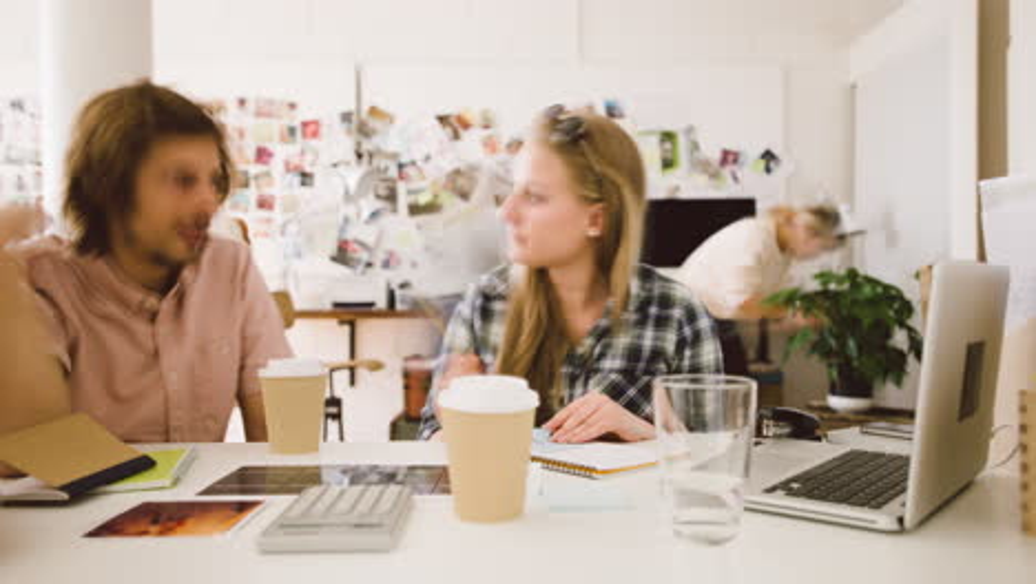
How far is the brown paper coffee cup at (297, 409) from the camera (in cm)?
92.2
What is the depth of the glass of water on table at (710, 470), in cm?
63.7
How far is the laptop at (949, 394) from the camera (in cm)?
69.9
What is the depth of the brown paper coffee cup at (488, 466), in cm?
66.1
